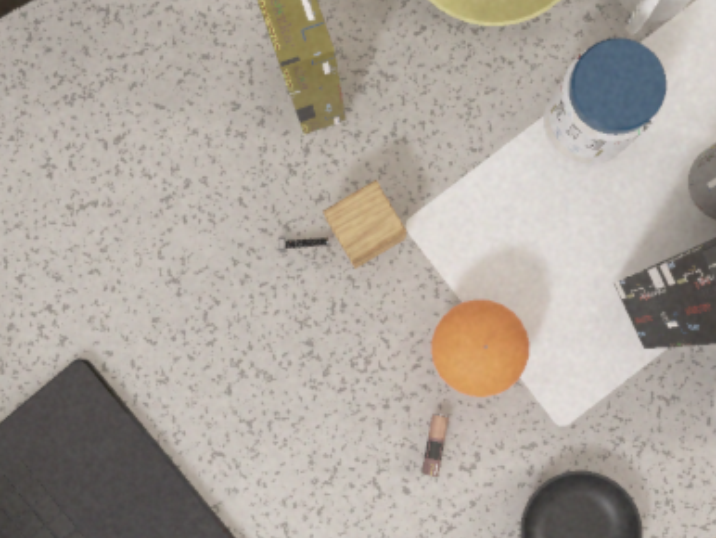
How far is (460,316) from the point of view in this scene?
67.5cm

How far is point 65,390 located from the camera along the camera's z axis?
727 mm

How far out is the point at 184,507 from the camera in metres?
0.713

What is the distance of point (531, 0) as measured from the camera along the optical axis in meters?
0.747
